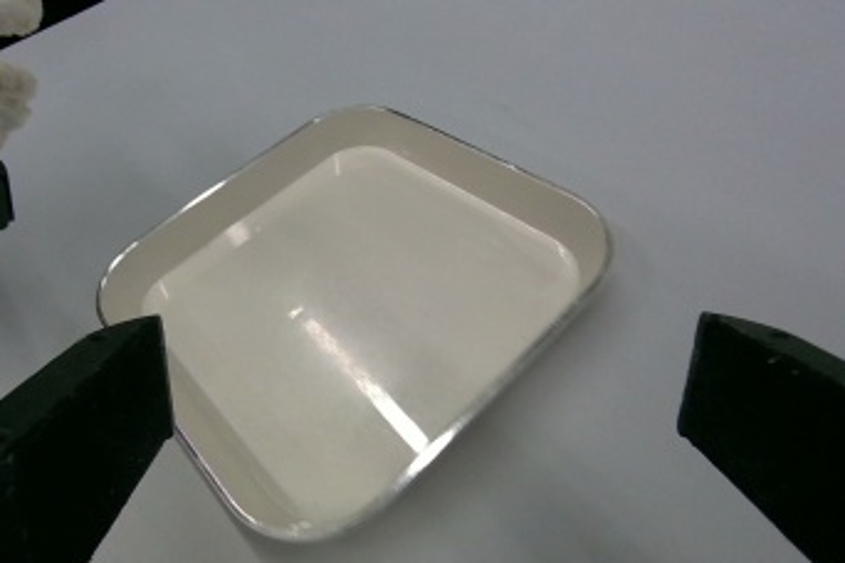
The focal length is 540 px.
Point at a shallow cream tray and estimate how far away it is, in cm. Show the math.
Location: (371, 322)
Edge pixels: (179, 433), (532, 175)
Apparent span = √((532 − 179)² + (433 − 175)²) = 437 px
Actual span ≈ 15.4 cm
Distance = focal length × actual span ÷ apparent span = 540 × 15.4 ÷ 437 = 19.0 cm
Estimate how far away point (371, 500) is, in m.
0.139
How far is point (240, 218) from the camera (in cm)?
24.0
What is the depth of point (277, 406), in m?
0.179
